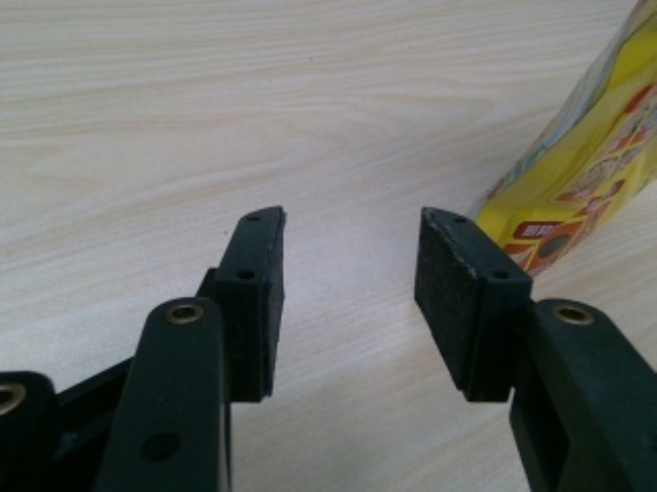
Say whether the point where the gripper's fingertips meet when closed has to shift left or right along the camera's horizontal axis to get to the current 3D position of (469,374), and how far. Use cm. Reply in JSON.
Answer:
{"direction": "right", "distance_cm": 1.9}

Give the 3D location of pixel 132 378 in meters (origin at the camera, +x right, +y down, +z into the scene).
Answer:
(-0.027, 0.018, 0.061)

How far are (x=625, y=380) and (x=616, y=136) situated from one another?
0.065 m

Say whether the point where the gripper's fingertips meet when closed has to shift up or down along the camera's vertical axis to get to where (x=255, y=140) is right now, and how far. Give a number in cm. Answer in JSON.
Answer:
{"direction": "up", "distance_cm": 4.8}

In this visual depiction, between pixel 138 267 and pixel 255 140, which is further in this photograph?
pixel 255 140

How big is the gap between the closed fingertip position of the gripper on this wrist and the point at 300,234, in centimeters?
6.2

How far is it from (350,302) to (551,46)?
0.250 meters

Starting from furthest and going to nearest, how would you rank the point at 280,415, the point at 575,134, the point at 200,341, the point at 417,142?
the point at 417,142 → the point at 280,415 → the point at 575,134 → the point at 200,341

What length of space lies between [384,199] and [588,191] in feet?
0.271

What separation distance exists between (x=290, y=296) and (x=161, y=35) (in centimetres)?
15.6

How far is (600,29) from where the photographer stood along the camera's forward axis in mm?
327

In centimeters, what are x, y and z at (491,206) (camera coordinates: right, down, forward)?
(4.2, -1.0, 11.6)

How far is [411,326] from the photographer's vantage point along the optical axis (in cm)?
15.7

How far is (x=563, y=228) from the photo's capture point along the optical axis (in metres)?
0.140

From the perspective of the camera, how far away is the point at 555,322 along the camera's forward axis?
7.4cm

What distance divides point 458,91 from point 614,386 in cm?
21.3

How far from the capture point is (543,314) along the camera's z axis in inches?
2.99

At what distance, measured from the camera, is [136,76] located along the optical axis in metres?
0.201

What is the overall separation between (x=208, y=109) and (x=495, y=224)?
136 mm

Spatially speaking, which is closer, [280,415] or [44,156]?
[280,415]

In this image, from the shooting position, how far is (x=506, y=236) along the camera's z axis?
5.06 inches

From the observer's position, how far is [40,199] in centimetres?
15.7

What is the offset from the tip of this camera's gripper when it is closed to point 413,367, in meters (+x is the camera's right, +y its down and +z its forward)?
(0.020, 0.039, 0.037)

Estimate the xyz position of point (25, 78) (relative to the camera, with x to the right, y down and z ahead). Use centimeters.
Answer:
(-12.9, -7.1, 18.7)

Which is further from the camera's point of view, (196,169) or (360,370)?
(196,169)

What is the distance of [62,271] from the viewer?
0.144m

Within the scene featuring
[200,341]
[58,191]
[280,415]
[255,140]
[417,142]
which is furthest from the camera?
[417,142]
